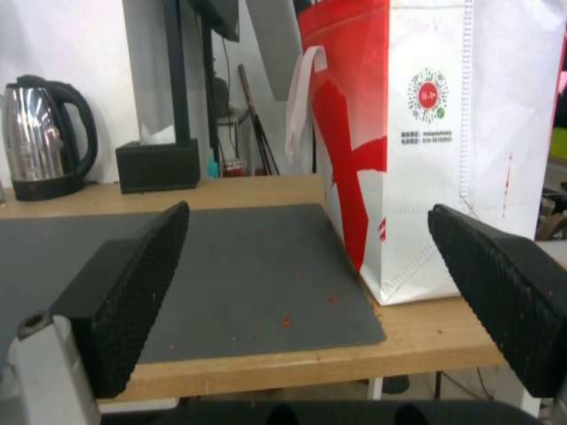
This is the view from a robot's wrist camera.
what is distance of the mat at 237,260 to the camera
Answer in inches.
That's 18.6 in.
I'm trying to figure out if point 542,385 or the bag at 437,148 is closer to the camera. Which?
Should be point 542,385.
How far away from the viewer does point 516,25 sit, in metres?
Roughly 0.296 m.
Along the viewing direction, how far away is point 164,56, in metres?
Point 164,56 sits about 1.011 m away.
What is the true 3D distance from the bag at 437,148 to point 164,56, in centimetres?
About 98.6 cm, straight-line.
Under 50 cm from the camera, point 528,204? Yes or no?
yes
